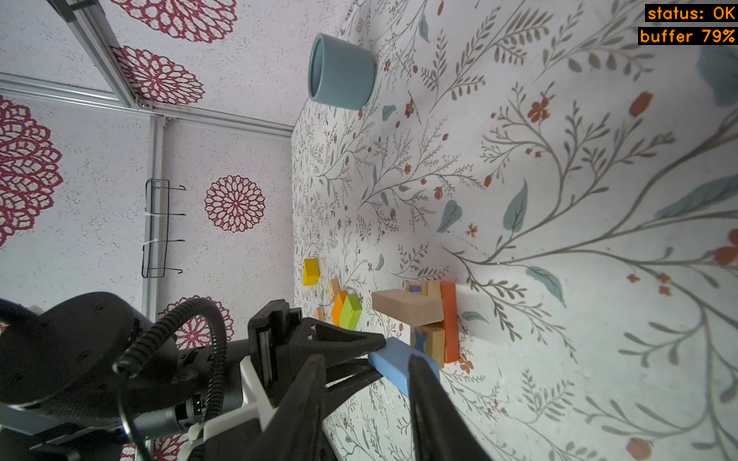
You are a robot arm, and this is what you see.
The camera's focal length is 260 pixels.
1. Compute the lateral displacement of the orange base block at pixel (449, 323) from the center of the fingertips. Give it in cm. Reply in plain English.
Best guess: 7.0 centimetres right.
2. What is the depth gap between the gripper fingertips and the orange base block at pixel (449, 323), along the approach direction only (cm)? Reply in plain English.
9.4 centimetres ahead.
